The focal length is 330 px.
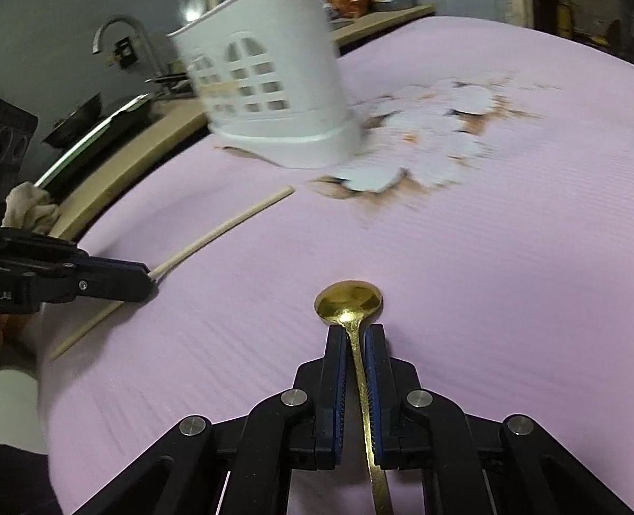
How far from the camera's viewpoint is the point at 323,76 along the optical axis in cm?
18.2

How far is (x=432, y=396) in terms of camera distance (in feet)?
0.255

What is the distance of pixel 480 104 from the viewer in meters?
0.214

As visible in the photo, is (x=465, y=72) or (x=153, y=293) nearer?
(x=153, y=293)

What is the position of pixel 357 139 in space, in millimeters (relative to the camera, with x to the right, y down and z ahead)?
(28, -83, 218)

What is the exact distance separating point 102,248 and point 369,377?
10.29 inches

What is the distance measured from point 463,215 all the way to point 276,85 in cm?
13.8

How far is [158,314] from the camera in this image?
169 millimetres

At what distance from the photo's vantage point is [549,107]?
19.0cm

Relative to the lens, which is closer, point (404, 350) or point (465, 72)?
point (404, 350)

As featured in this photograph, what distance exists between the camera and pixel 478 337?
0.359 ft

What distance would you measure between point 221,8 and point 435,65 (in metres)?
0.235

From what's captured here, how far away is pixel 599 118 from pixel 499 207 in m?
0.149

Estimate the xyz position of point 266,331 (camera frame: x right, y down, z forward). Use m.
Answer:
(-0.023, 0.033, 0.141)

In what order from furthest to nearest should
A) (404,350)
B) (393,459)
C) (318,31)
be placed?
(318,31) → (404,350) → (393,459)

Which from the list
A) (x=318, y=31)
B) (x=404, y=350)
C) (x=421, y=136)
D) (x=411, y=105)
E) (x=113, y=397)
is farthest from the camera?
(x=411, y=105)

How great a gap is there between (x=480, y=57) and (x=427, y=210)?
25.2 cm

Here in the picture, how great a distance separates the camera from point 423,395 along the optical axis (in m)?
0.079

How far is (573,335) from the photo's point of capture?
9.3cm

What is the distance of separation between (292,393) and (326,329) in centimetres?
5.1

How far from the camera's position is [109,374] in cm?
15.0

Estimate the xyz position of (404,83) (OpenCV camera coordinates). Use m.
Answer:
(0.081, -0.168, 0.276)

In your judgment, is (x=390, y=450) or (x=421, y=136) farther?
(x=421, y=136)
